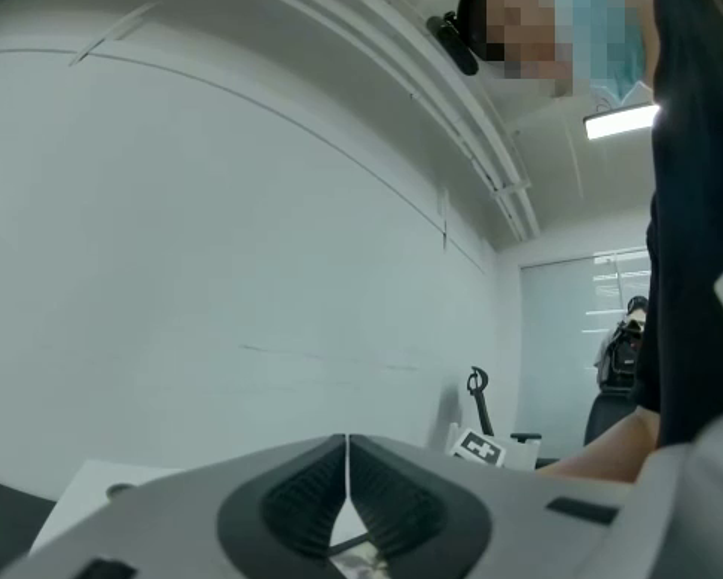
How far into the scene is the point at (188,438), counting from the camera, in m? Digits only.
0.504

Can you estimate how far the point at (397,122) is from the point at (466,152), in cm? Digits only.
59.5

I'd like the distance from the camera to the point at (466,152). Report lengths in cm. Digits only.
159.3

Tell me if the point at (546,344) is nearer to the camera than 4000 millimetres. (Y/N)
Y

